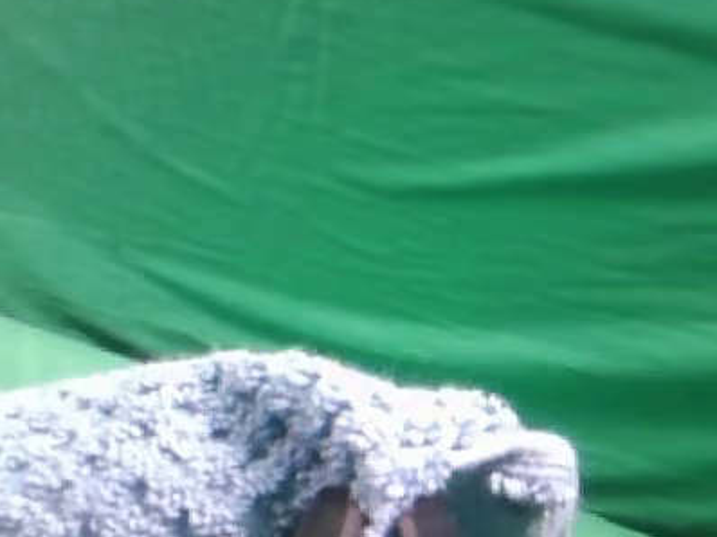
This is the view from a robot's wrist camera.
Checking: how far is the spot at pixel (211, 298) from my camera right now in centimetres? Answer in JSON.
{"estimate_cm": 57.4}
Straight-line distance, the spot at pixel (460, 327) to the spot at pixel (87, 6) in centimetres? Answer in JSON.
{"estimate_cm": 26.1}
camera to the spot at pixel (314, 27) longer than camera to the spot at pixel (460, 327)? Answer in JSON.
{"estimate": false}
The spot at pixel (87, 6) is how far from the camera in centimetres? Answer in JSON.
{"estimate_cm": 45.3}
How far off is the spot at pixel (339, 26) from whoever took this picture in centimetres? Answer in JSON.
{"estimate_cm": 40.9}
